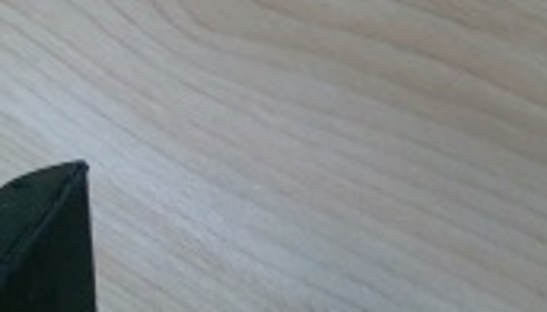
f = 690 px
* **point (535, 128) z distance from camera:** 16.9 cm
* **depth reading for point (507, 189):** 16.2 cm
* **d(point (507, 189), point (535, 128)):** 1.8 cm
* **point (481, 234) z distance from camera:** 15.8 cm
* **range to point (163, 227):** 15.7 cm
